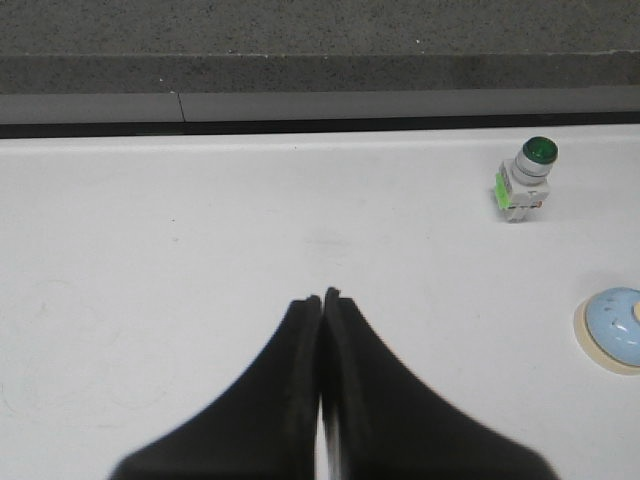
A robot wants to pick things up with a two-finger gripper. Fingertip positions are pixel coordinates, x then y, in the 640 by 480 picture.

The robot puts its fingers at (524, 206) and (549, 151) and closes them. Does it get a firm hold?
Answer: Yes

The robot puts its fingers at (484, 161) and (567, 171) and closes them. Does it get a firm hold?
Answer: Yes

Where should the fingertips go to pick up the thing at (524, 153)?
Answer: [[500, 156], [558, 185]]

